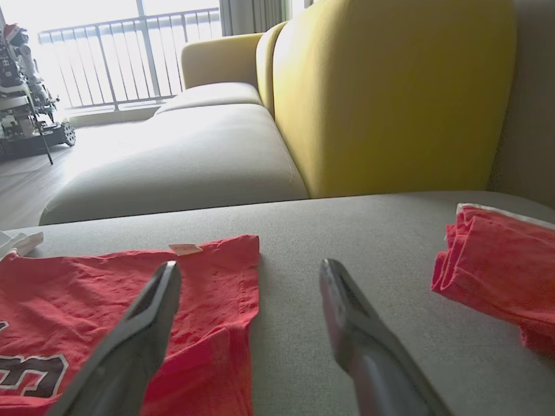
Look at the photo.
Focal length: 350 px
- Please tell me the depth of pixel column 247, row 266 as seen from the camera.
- 327 millimeters
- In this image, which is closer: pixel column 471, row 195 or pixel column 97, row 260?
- pixel column 97, row 260
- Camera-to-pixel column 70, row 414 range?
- 55 millimeters
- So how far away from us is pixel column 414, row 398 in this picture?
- 63 millimeters
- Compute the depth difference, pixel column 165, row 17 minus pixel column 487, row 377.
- 3422 millimeters
